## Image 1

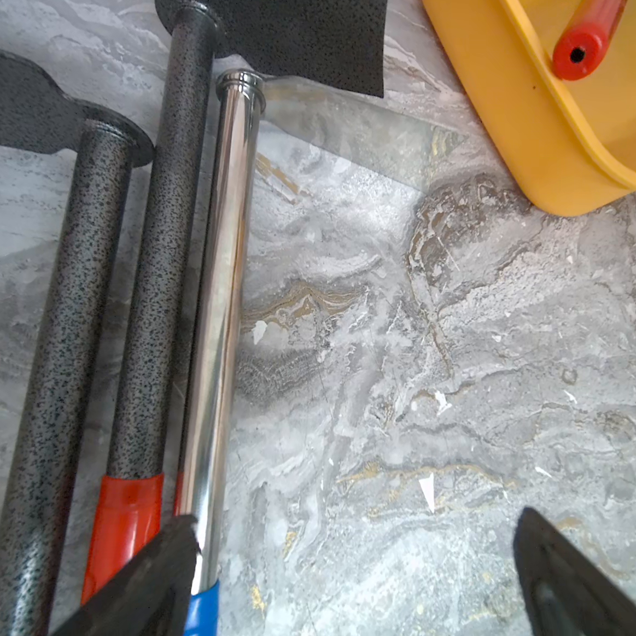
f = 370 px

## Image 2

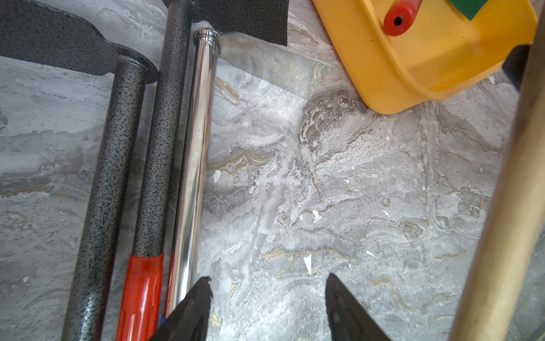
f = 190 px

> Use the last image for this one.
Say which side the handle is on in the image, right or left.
left
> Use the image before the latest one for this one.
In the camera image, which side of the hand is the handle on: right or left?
right
